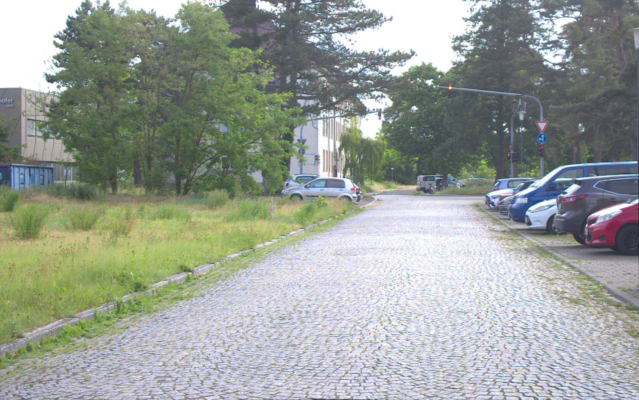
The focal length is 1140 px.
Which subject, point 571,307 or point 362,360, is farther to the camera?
point 571,307

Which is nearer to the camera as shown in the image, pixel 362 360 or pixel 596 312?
pixel 362 360

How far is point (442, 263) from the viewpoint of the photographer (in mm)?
19167

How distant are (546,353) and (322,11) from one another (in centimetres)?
7113

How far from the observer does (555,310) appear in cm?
1269

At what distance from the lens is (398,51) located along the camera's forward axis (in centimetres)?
7837

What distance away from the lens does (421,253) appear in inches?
872

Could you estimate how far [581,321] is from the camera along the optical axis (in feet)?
38.9

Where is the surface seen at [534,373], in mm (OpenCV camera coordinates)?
(1613, 1308, 8476)

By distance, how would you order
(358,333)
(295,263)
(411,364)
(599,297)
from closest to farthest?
(411,364)
(358,333)
(599,297)
(295,263)

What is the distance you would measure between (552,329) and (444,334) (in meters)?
1.16

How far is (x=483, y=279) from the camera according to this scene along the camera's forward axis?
647 inches

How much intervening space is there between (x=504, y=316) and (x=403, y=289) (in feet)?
9.24

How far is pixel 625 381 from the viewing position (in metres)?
8.32

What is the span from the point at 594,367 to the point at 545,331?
196 centimetres

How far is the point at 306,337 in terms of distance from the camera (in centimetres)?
1049

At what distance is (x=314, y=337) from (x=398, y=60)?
67211 mm

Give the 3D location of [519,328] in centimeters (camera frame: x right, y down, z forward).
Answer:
(195, 127, 1098)

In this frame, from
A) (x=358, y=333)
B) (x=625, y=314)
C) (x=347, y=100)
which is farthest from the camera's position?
(x=347, y=100)

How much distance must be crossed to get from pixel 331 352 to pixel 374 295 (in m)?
4.81

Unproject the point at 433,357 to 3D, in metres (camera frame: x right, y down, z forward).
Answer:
(0.94, 1.30, 9.28)

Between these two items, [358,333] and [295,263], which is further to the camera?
[295,263]

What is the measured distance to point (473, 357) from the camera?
9.27 meters
